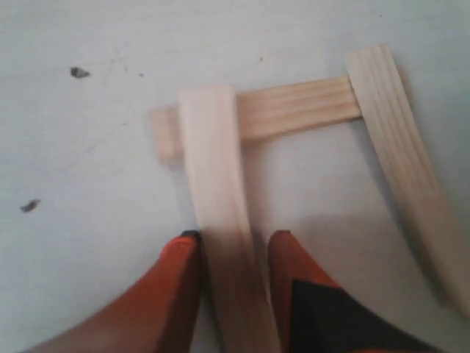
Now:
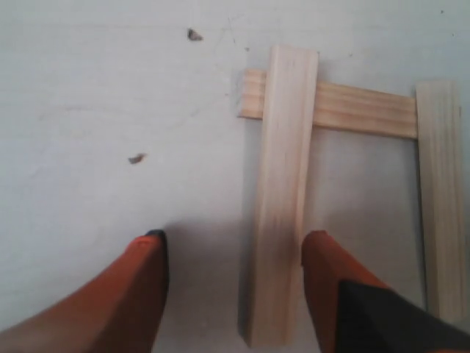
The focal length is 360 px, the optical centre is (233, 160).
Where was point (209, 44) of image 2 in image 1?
[98, 78]
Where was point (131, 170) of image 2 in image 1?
[26, 219]
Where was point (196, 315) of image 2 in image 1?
out of view
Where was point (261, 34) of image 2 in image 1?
[155, 57]
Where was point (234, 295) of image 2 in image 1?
hidden
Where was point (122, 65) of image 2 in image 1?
[5, 115]
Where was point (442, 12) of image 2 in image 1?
out of view
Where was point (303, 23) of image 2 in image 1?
[202, 37]
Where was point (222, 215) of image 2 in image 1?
[135, 251]
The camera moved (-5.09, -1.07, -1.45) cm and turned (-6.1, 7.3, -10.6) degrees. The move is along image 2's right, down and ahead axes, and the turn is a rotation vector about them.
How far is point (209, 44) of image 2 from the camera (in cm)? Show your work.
In image 1: (98, 78)
Lens distortion: small
Without the rotation = (98, 78) rotated by (6.1, -7.3, 10.6) degrees = (60, 0)
Parallax in x = 60 - 209 = -149 px
Pixels from centre = 60 - 233 = -173 px
Depth = (focal length * move right - pixels from centre * move ahead) / parallax = (360 * (-5.09) - (-173) * (-1.45)) / (-149) = (-1832.4 - 250.85) / (-149) = -2083.25 / (-149) = 14.0 cm
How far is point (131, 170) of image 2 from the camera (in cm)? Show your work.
In image 1: (26, 219)
Lens distortion: small
Without the rotation = (26, 219) rotated by (6.1, -7.3, 10.6) degrees = (-43, 137)
Parallax in x = -43 - 131 = -174 px
Pixels from centre = -43 - 233 = -276 px
Depth = (focal length * move right - pixels from centre * move ahead) / parallax = (360 * (-5.09) - (-276) * (-1.45)) / (-174) = (-1832.4 - 400.2) / (-174) = -2232.6 / (-174) = 12.8 cm
